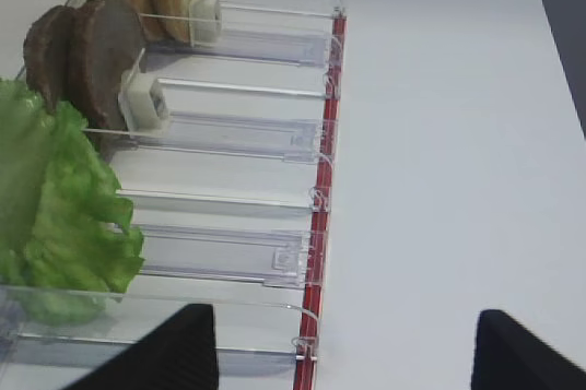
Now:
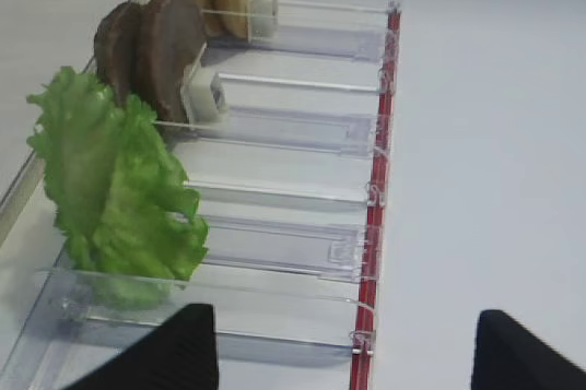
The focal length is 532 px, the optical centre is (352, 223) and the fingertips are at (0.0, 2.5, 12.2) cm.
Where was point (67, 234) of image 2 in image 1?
out of view
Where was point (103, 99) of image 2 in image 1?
[32, 107]
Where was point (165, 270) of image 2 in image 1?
[100, 282]
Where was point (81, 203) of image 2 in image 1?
[10, 216]
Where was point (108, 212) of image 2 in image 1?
[39, 224]
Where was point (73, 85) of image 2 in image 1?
[2, 93]
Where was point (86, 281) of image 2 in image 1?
[17, 297]
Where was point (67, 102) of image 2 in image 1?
out of view
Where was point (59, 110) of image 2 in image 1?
out of view
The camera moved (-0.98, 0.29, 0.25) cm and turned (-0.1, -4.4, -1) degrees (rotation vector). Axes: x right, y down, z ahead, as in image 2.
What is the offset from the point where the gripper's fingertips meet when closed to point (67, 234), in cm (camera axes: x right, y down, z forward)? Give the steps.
Match in image 1: out of view, so can't triangulate
Estimated depth ≈ 26.9 cm
Right of the camera = (x - centre x) * depth / focal length = (67 - 352) * 26.9 / 532 = -14.4 cm
Down from the camera = (y - centre y) * depth / focal length = (234 - 223) * 26.9 / 532 = 0.6 cm
From the fingertips = (right, down, depth) - fingertips = (-14.4, 0.6, 26.9) - (0.0, 2.5, 12.2) = (-14.4, -1.9, 14.7) cm
Would the fingertips close on that exact spot? no
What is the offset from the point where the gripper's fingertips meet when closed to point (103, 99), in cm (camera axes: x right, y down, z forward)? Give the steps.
Match in image 1: (32, 107)
Lens distortion: small
Without the rotation = (32, 107) rotated by (0.1, 4.4, 1) degrees = (87, 106)
Shift in x = 87 - 103 = -16 px
Pixels from centre = 87 - 352 = -265 px
Depth = (focal length * move right - pixels from centre * move ahead) / shift = (532 * (-0.98) - (-265) * 0.25) / (-16) = (-521.36 - (-66.25)) / (-16) = -455.11 / (-16) = 28.4 cm
Right of the camera ≈ -13.2 cm
Down from the camera ≈ -6.5 cm
From the fingertips = (right, down, depth) - fingertips = (-13.2, -6.5, 28.4) - (0.0, 2.5, 12.2) = (-13.2, -9.0, 16.2) cm
Would the fingertips close on that exact spot? no
